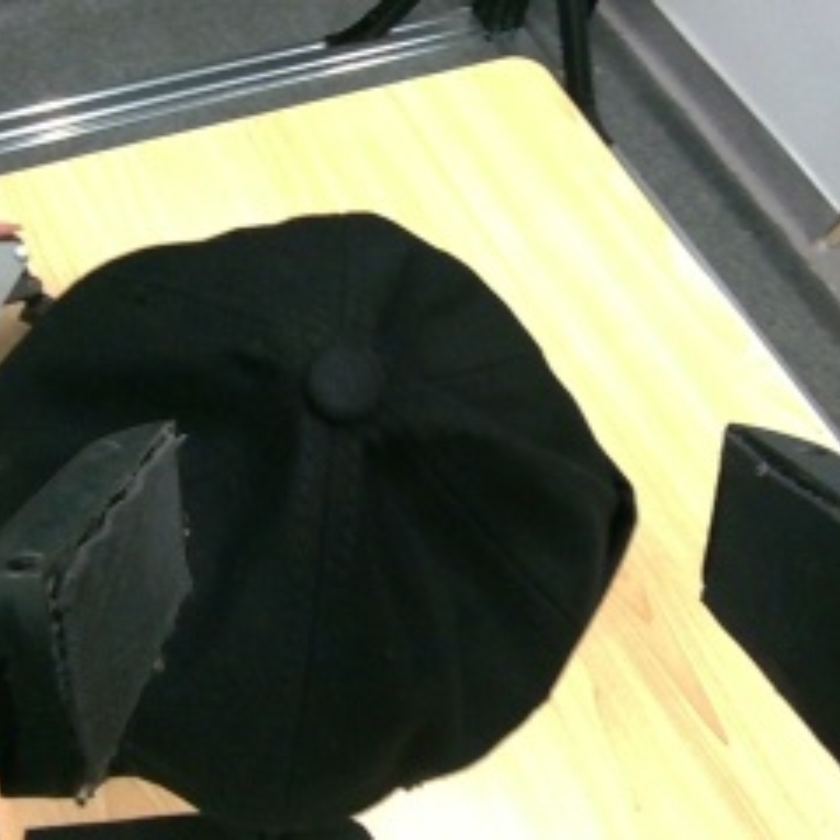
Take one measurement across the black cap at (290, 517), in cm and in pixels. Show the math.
Physical span: about 16.4 cm
Edges: (70, 289), (503, 737)
Span in the image = sqrt((503 - 70)^2 + (737 - 289)^2) = 623 px
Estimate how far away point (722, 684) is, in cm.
41.2
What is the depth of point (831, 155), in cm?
135.9
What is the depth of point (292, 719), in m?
0.158
